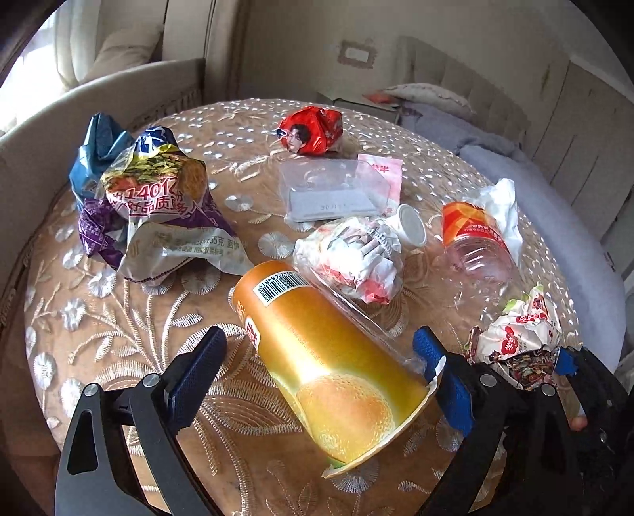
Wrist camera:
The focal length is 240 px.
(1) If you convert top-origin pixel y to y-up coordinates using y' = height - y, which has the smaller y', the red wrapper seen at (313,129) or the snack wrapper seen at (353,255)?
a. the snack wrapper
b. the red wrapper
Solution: a
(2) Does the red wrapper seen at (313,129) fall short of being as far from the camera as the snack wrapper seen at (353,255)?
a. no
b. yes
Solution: a
